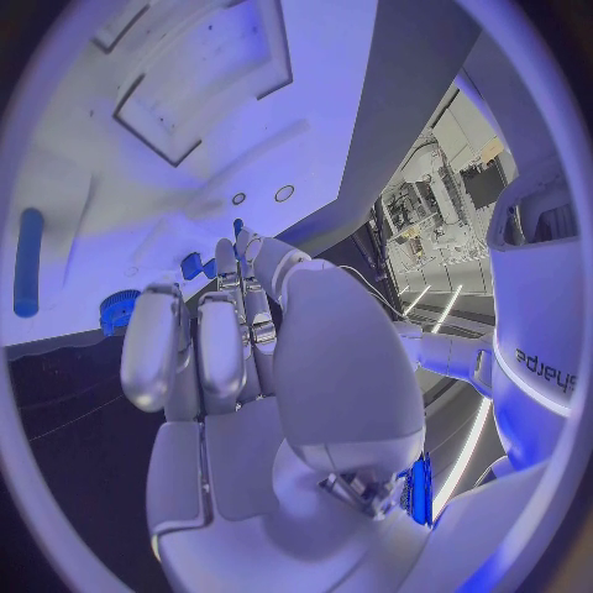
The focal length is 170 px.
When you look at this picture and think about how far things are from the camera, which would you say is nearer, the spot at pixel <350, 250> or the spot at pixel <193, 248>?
the spot at pixel <193, 248>
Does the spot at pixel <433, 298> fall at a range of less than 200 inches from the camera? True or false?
true
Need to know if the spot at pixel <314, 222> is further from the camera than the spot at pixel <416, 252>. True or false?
false
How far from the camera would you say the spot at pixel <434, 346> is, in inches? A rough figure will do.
14 inches
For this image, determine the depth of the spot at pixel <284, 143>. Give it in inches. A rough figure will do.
4 inches
